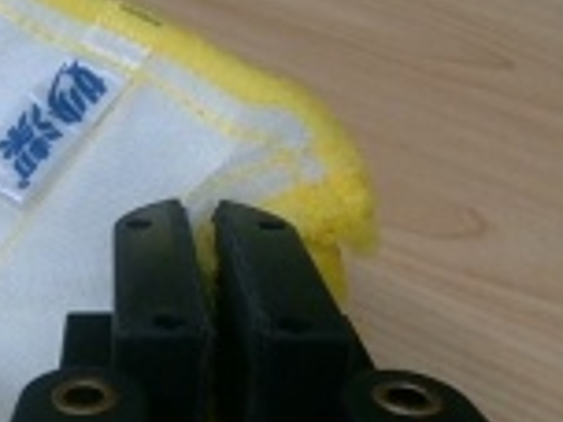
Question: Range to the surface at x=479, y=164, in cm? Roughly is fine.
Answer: 23 centimeters.

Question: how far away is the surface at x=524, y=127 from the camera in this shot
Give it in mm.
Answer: 241 millimeters.

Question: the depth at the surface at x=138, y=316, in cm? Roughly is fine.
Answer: 8 centimeters.

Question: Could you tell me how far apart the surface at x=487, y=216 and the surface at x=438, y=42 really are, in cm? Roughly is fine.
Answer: 7 centimeters.

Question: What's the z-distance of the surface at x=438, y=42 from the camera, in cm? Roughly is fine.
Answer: 26 centimeters.

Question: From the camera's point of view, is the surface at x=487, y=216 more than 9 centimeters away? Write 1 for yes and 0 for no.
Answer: 1

